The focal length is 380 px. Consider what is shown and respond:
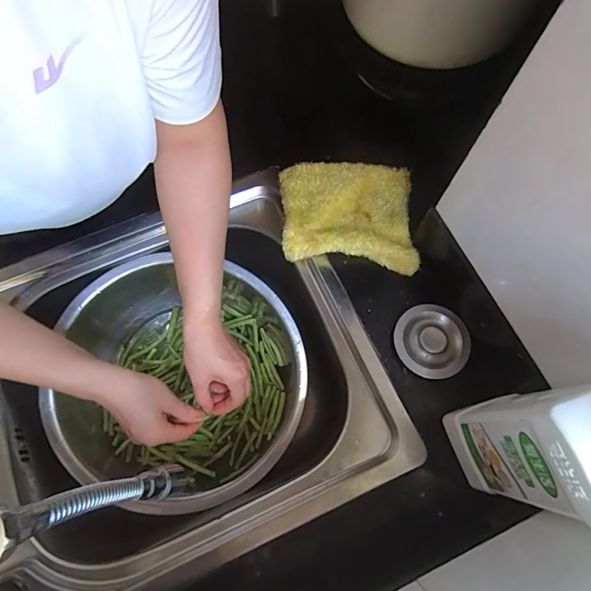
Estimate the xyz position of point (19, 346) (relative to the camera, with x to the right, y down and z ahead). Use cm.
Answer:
(-25.8, 4.8, 35.9)

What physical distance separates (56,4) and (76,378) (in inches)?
12.00

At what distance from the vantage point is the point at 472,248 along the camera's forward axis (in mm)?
379

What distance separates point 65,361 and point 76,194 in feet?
0.528

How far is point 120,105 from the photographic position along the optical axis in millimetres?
282

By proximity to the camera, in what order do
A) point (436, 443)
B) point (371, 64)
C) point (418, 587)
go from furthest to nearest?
point (371, 64) → point (436, 443) → point (418, 587)

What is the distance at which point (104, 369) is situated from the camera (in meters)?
0.392

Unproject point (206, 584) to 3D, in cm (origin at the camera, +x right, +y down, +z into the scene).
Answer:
(-8.6, 28.1, 37.4)

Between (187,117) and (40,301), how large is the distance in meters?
0.298

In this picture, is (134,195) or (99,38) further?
(134,195)

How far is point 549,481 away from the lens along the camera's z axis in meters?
0.256

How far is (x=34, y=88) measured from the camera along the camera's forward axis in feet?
0.766

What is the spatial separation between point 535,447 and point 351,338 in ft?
0.739

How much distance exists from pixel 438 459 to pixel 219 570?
24.9 centimetres

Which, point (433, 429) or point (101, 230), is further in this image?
point (101, 230)

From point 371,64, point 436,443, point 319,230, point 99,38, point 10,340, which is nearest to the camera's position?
point 99,38

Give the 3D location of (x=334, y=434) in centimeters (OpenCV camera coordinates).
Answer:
(6.4, 23.0, 63.6)

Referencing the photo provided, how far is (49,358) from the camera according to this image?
1.211ft

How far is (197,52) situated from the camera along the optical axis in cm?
28.8

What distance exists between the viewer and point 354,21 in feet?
1.540

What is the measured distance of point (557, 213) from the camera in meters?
0.278

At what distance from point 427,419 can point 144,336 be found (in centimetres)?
41.4

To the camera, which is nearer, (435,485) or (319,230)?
(435,485)
